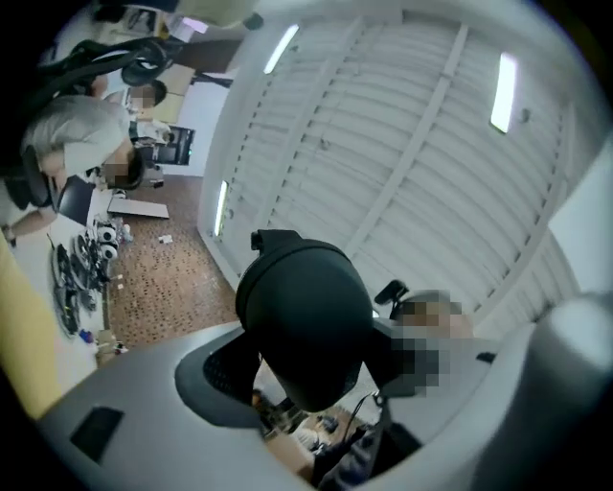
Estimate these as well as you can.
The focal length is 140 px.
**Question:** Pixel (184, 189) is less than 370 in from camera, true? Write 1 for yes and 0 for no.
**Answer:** 1

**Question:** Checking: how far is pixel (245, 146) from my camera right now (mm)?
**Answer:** 2584 mm.

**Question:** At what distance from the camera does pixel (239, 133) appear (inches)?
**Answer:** 100 in.

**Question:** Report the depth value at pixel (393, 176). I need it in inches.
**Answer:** 54 in.

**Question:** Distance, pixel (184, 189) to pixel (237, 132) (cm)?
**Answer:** 451 cm.

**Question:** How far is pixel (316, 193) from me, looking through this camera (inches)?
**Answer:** 77 in.

